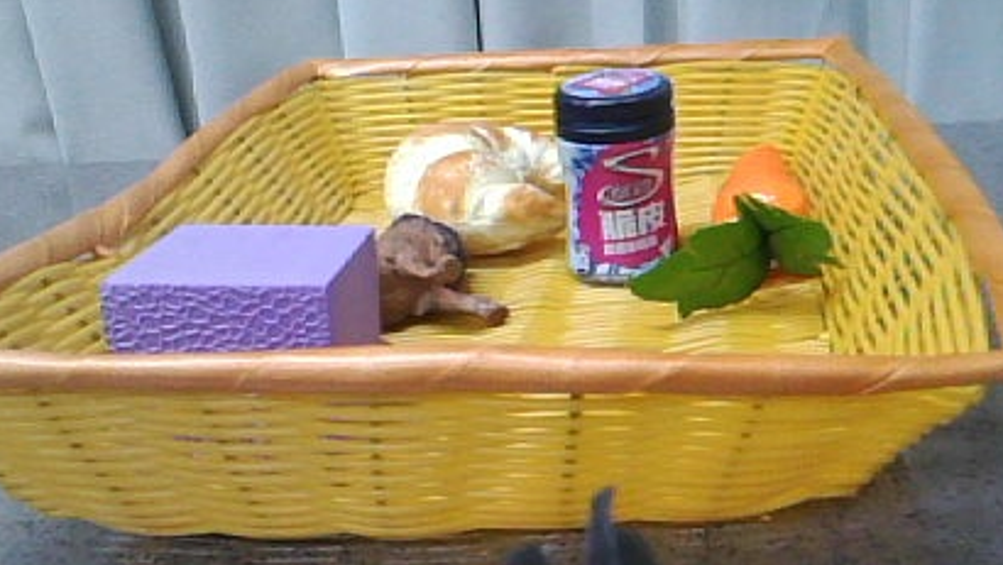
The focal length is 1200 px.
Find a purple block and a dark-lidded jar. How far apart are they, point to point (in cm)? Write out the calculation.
Purple block: pixel (240, 284), depth: about 31.2 cm
Dark-lidded jar: pixel (615, 174), depth: about 46.7 cm
Gap across the image: about 11.4 cm
Depth gap = 46.7 - 31.2 = 15.5 cm
Distance = sqrt(gap across the image^2 + depth gap^2) = sqrt(11.4^2 + 15.5^2) = 19.2 cm
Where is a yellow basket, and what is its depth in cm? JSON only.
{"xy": [446, 429], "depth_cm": 27.3}
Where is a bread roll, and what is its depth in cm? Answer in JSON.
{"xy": [480, 187], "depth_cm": 50.4}
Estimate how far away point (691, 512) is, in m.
0.303
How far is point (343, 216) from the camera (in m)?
0.583
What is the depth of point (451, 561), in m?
0.318
